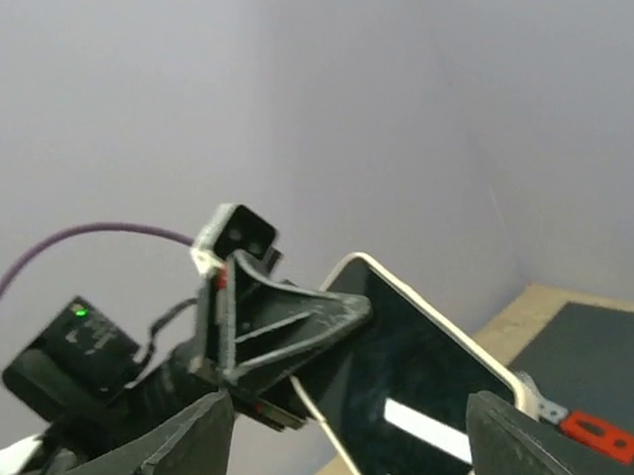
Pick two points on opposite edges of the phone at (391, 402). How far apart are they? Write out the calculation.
Actual span ≈ 7.4 cm
Edge pixels: (344, 459), (454, 327)
Span in the image = √((454 − 344)² + (459 − 327)²) = 172 px
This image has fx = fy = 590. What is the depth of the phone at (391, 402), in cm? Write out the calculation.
Distance = focal length × actual span / span in the image = 590 × 7.4 / 172 = 25.4 cm
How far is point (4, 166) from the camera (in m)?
0.67
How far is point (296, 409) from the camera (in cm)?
32.5
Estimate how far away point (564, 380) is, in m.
0.76
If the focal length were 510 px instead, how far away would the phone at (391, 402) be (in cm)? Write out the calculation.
Distance = focal length × actual span / span in the image = 510 × 7.4 / 172 = 21.9 cm
